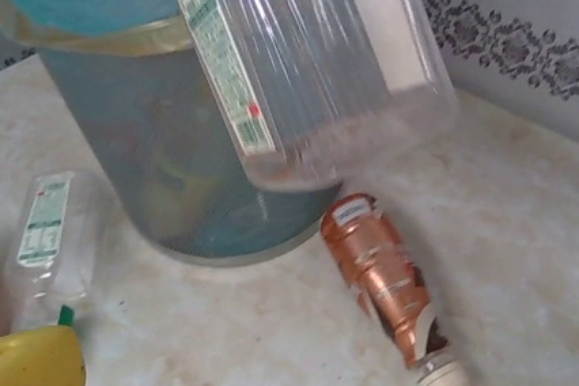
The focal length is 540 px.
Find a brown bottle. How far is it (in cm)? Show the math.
Location: (364, 241)
Opposite edges: (367, 314), (423, 282)
Size in pixels = √((423 - 367)² + (314 - 282)²) = 64 px
Actual size ≈ 4.8 cm
Distance = focal length × actual size / size in pixels = 540 × 4.8 / 64 = 40.5 cm
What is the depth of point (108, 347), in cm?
40.9
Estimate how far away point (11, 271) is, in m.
0.400
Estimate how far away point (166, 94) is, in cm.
32.5
